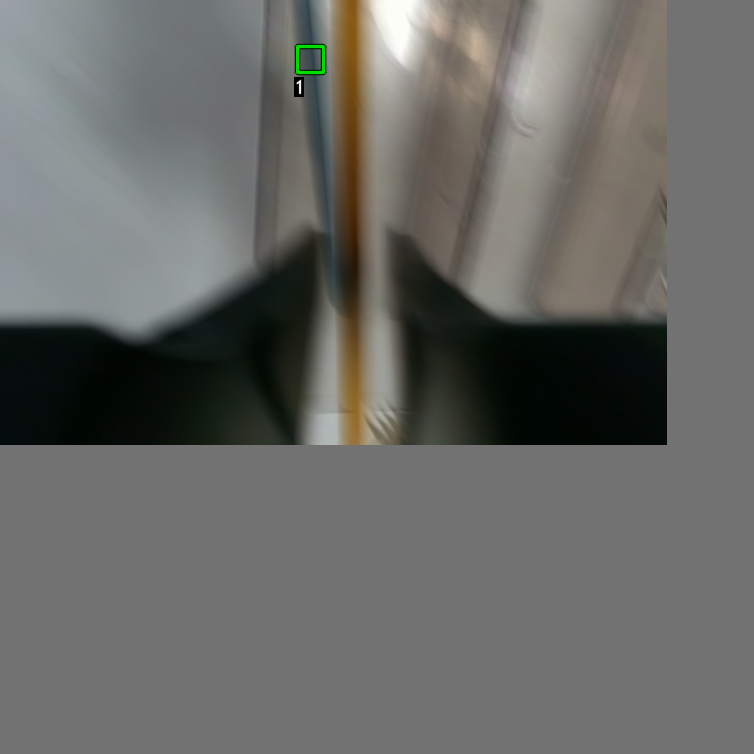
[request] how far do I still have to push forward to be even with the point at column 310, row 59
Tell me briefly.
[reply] The point at column 310, row 59: 9.3 centimetres.
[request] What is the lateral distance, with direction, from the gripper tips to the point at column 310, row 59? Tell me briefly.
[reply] Should be 2.3 centimetres to the left.
